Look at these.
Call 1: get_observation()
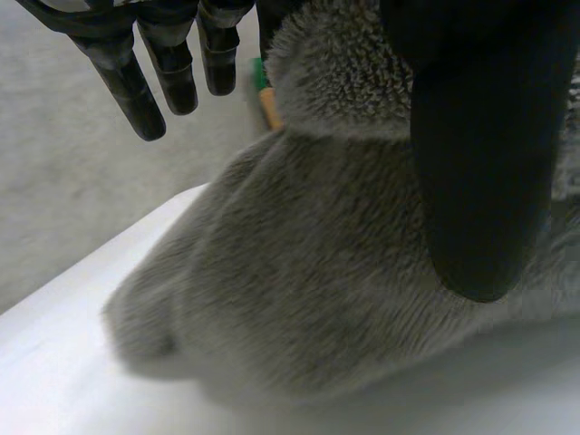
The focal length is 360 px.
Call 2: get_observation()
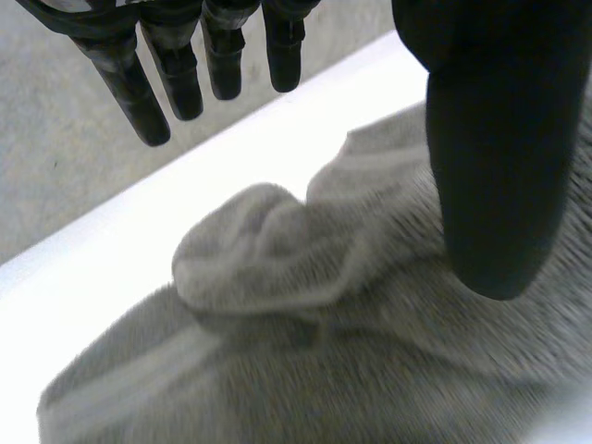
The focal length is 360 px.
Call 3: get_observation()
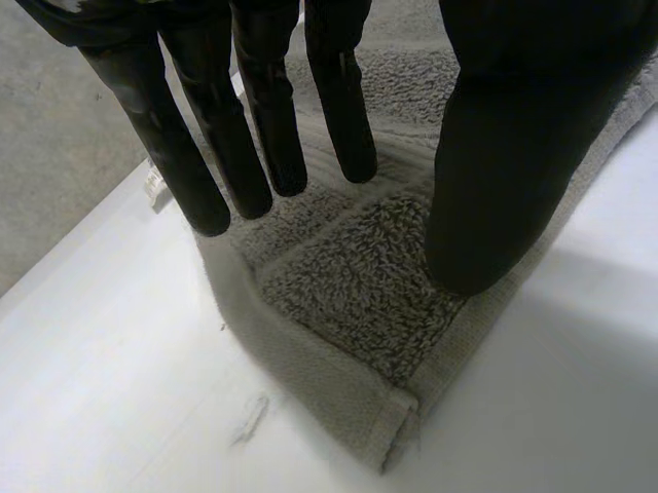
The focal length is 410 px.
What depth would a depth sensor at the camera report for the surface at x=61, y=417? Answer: ~20.4 centimeters
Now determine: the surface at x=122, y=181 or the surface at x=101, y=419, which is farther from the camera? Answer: the surface at x=122, y=181
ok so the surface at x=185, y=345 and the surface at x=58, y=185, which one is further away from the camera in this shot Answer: the surface at x=58, y=185
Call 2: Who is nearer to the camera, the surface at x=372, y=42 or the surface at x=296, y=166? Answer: the surface at x=296, y=166
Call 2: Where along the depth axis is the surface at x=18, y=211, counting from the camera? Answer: ~62.8 centimeters
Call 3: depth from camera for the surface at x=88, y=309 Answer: ~28.8 centimeters
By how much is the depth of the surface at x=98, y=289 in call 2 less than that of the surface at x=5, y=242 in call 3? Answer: 14.6 centimeters
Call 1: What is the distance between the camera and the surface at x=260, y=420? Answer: ~18.3 centimeters
